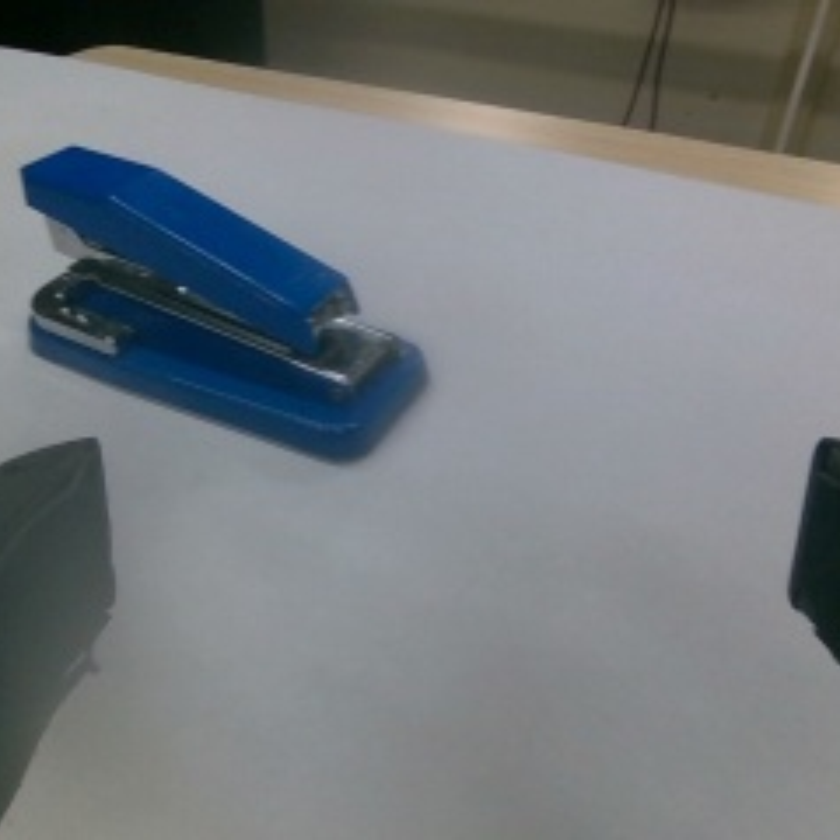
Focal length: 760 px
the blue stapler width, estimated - 6 centimetres
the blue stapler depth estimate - 23 centimetres
